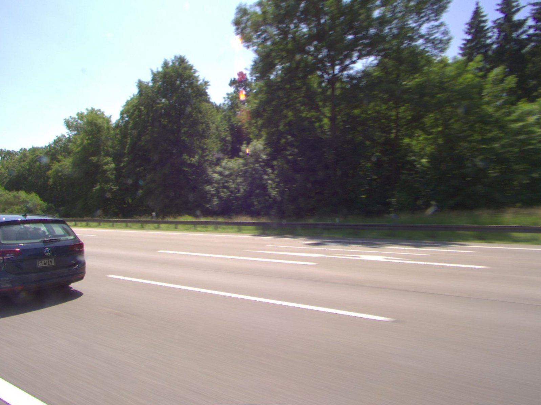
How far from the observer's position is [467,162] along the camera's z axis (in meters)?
29.4

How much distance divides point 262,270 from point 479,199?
81.6ft

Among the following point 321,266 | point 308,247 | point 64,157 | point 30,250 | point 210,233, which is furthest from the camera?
point 64,157

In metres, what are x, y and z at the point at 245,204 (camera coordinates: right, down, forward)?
(-2.67, 0.18, 34.59)

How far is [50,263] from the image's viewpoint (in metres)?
4.19

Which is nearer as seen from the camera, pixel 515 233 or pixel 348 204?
pixel 515 233

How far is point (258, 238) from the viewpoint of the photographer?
58.1 ft

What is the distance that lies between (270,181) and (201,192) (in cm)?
948

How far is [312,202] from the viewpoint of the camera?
30035 mm

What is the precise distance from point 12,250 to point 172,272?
4.07m

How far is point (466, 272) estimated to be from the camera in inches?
325

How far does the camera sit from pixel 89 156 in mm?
47764

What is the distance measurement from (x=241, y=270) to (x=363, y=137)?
2869cm

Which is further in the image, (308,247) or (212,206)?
(212,206)

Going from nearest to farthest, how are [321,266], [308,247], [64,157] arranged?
[321,266], [308,247], [64,157]

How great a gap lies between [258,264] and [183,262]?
2257 millimetres

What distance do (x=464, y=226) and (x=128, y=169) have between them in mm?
40048

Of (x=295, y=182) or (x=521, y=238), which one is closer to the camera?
(x=521, y=238)

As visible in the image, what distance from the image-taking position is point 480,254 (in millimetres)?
11683

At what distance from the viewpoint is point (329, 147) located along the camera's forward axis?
97.5ft

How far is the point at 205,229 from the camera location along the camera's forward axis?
24.5m

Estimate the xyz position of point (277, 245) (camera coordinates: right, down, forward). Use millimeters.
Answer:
(265, 1766, 14207)

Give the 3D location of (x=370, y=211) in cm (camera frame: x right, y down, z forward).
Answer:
(929, 85, 3154)
